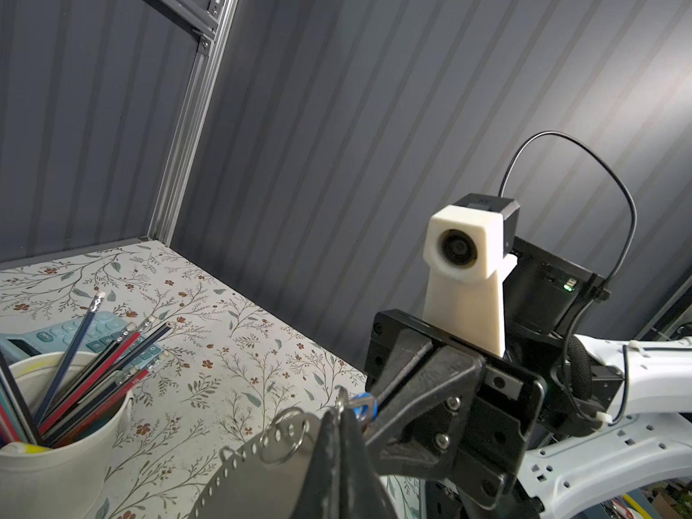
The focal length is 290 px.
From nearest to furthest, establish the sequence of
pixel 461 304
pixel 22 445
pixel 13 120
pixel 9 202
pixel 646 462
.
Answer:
pixel 461 304 → pixel 22 445 → pixel 646 462 → pixel 13 120 → pixel 9 202

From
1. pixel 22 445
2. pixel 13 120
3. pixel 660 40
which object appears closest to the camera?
pixel 22 445

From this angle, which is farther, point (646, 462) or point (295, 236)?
point (295, 236)

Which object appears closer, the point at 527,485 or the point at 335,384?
the point at 527,485

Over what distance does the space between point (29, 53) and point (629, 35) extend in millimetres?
886

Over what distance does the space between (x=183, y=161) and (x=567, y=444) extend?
32.89 inches

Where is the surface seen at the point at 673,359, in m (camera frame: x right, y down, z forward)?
(0.313, 0.089, 0.290)

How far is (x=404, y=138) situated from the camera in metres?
0.584

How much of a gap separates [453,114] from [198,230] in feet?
2.040

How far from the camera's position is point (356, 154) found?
609mm

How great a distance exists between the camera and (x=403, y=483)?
45.8 cm

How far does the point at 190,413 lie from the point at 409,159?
1.784 ft

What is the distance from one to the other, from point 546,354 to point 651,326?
1.746 feet

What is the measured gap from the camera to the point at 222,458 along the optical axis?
354 mm

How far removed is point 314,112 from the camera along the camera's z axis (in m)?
0.609

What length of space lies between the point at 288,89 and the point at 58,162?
1.381 feet

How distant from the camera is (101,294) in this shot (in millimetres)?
271

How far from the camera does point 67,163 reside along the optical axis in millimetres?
479

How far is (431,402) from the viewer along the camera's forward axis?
0.468 ft

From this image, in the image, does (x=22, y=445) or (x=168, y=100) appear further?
(x=168, y=100)

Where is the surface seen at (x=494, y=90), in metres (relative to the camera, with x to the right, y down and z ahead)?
(0.266, -0.285, 0.537)

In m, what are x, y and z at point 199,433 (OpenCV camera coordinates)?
(-0.189, 0.209, 0.373)

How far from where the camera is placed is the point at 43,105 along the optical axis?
41.4cm
